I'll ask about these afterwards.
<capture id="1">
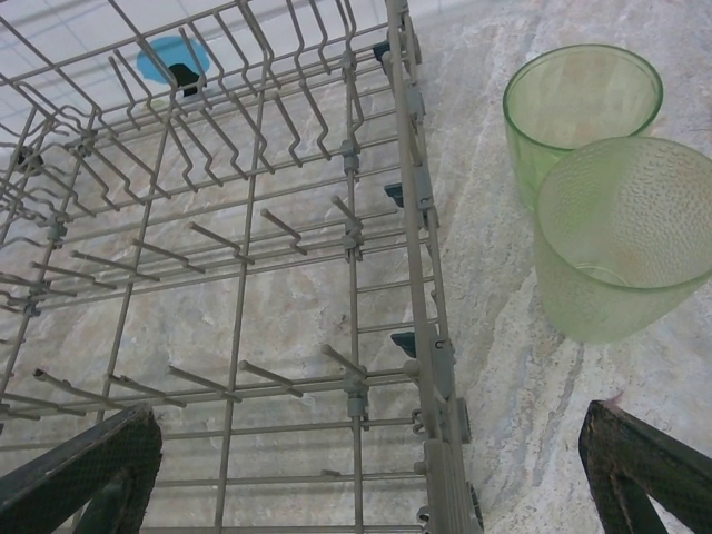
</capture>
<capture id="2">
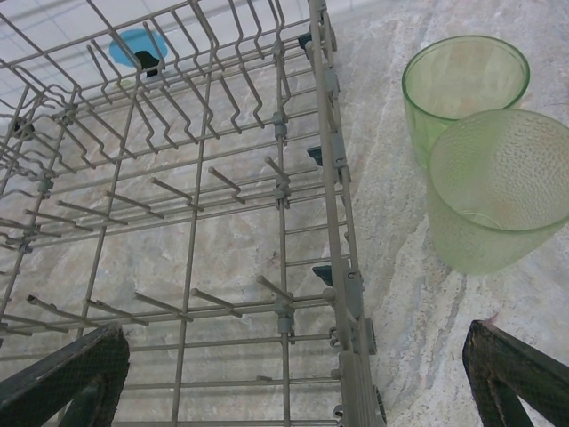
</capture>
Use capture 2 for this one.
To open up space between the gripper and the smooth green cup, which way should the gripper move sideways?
left
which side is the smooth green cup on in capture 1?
right
